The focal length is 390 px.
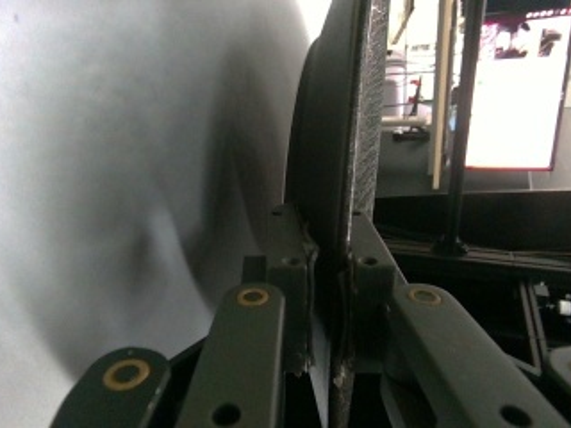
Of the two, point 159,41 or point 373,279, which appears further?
point 159,41

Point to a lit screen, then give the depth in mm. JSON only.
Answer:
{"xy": [521, 88], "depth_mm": 1657}

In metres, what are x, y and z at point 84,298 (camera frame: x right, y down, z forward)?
(-0.048, 0.020, 0.092)

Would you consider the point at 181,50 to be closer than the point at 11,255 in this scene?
No

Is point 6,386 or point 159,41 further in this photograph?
point 159,41

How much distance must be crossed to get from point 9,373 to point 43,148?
46 millimetres

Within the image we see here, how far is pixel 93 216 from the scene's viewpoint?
0.301 ft

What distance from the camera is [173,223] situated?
0.123 m

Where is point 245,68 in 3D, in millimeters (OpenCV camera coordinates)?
(-16, -59, 157)

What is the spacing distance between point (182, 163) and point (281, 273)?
0.060 meters

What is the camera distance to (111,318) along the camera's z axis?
0.100m

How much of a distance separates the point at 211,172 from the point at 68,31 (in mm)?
67

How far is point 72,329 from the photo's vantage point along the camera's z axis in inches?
3.51

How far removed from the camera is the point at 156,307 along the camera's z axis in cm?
11.8

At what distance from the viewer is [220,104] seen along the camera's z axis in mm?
142

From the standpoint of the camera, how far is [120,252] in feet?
0.332

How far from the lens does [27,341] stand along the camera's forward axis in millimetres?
79

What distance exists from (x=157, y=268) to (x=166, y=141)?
0.038m

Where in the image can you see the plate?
(343, 141)
